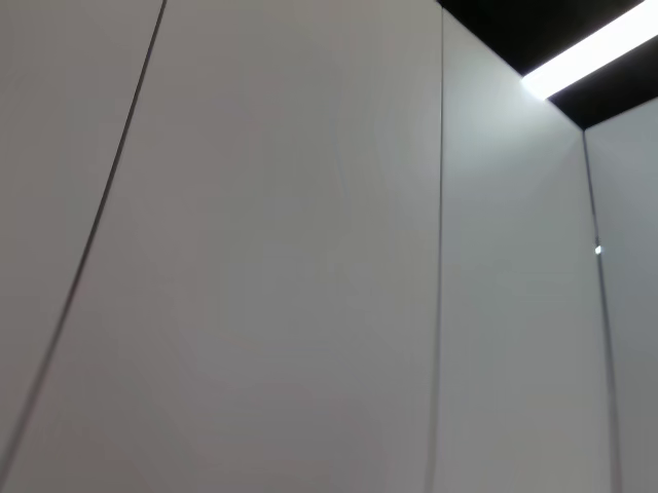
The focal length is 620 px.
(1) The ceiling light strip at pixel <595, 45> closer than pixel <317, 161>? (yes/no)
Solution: no
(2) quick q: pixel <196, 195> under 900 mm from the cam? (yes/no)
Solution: yes
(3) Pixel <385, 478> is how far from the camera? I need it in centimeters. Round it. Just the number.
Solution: 57
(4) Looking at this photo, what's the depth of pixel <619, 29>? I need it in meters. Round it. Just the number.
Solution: 0.91
